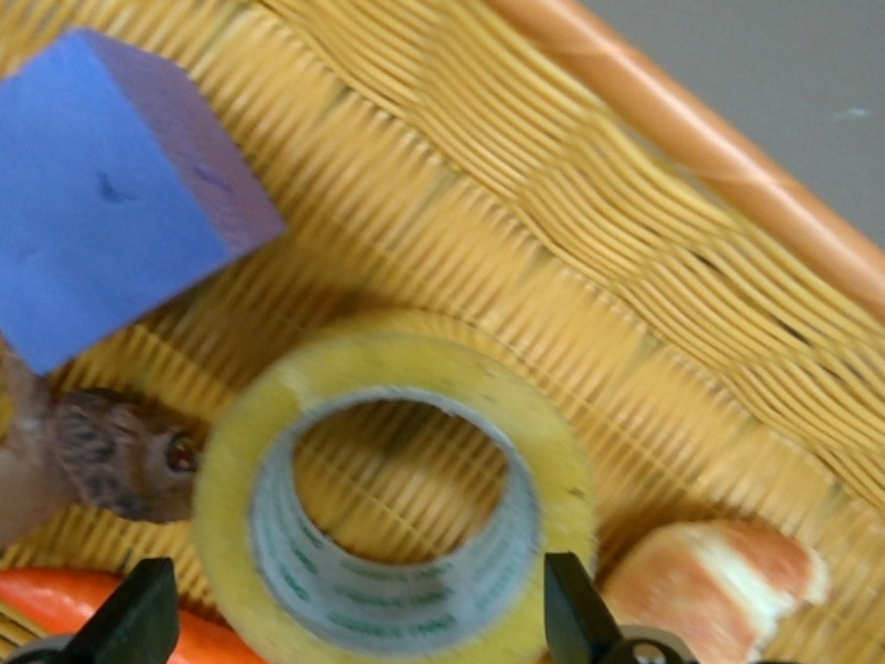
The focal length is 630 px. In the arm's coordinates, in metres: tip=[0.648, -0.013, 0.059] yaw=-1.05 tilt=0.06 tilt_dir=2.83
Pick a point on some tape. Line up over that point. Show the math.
Tape: at (392, 504)
Spot straight below the gripper: (378, 482)
Error right in the picture ~ 0.005 m
Error up in the picture ~ -0.007 m
Picture right, in the arm's axes = (cos(yaw), sin(yaw)) = (cos(-1.05), sin(-1.05)) = (0.498, -0.867)
Picture up, in the arm's axes = (-sin(yaw), cos(yaw)) = (0.867, 0.498)
Move = error right * picture right + error up * picture up = 0.005 * (0.498, -0.867) + (-0.007) * (0.867, 0.498) = (-0.004, -0.008) m
Target = tip + move = (0.648, -0.013) + (-0.004, -0.008) = (0.644, -0.021) m
Distance to move = sqrt((-0.004)**2 + (-0.008)**2) = 0.009 m
Lined up to begin with (within 0.02 m)? 0.009 < 0.02, so yes
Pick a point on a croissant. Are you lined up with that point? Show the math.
Croissant: at (715, 582)
Spot straight below the gripper: (378, 482)
Error right in the picture ~ 0.104 m
Error up in the picture ~ -0.018 m
Picture right, in the arm's axes = (cos(yaw), sin(yaw)) = (cos(-1.05), sin(-1.05)) = (0.498, -0.867)
Picture up, in the arm's axes = (-sin(yaw), cos(yaw)) = (0.867, 0.498)
Move = error right * picture right + error up * picture up = 0.104 * (0.498, -0.867) + (-0.018) * (0.867, 0.498) = (0.036, -0.099) m
Target = tip + move = (0.648, -0.013) + (0.036, -0.099) = (0.684, -0.112) m
Distance to move = sqrt(0.036**2 + (-0.099)**2) = 0.105 m
Lined up (within 0.02 m)? 0.105 >= 0.02, so no
